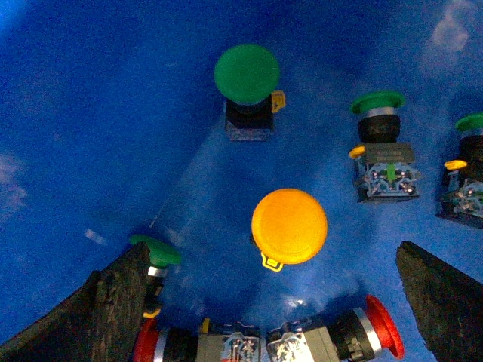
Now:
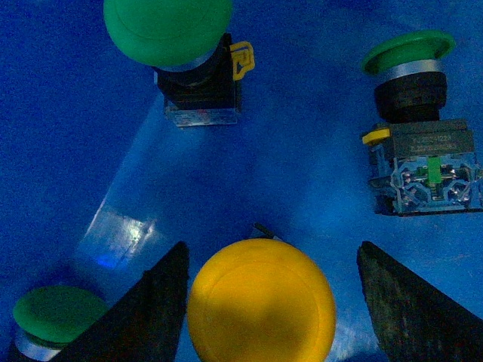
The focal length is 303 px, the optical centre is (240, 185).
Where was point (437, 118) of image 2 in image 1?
[393, 142]
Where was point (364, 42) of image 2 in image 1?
[352, 94]
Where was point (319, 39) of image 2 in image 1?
[323, 90]
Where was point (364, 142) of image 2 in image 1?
[350, 155]
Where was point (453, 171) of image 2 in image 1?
[402, 173]
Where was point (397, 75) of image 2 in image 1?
[371, 115]
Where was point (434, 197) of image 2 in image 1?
[390, 188]
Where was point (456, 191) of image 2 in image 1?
[404, 185]
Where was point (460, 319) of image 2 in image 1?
on the gripper
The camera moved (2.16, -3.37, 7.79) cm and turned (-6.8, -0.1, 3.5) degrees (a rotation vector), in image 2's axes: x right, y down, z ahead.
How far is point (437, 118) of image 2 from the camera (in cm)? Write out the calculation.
Same point in image 1: (393, 142)
Lens distortion: small
With the camera's turn undone = (393, 142) rotated by (6.8, 0.1, -3.5) degrees = (394, 95)
Disparity in x = 394 - 437 = -43 px
Pixels from centre = 394 - 240 = 154 px
Depth = (focal length × move right - pixels from centre × move ahead) / disparity = (303 × 2.16 - 154 × 7.79) / (-43) = (654.48 - 1199.66) / (-43) = -545.18 / (-43) = 12.7 cm
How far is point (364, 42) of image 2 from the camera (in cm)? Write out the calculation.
Same point in image 1: (352, 94)
Lens distortion: small
With the camera's turn undone = (352, 94) rotated by (6.8, 0.1, -3.5) degrees = (351, 46)
Disparity in x = 351 - 364 = -13 px
Pixels from centre = 351 - 240 = 111 px
Depth = (focal length × move right - pixels from centre × move ahead) / disparity = (303 × 2.16 - 111 × 7.79) / (-13) = (654.48 - 864.69) / (-13) = -210.21 / (-13) = 16.2 cm
